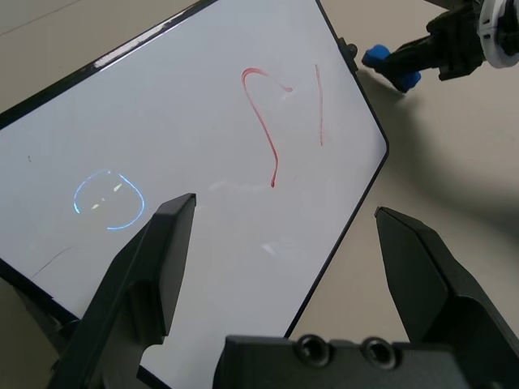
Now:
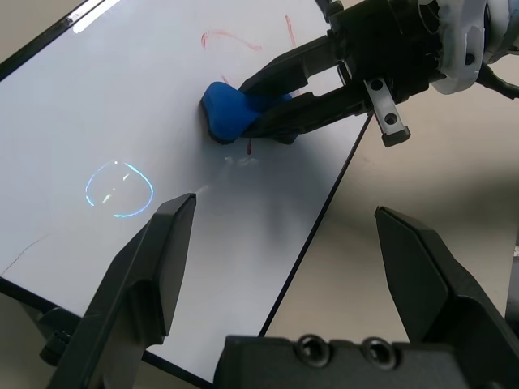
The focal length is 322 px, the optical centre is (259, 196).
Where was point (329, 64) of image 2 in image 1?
moved
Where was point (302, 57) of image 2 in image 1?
moved
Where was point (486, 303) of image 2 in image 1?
on the gripper
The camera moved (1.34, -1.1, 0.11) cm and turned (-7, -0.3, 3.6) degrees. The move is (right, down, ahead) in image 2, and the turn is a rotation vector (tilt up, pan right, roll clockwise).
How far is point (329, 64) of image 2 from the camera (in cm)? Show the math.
Match in image 1: it moved, so can't triangulate
Estimated depth ≈ 21.2 cm
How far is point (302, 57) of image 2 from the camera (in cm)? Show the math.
Match in image 1: it moved, so can't triangulate
Estimated depth ≈ 20.8 cm
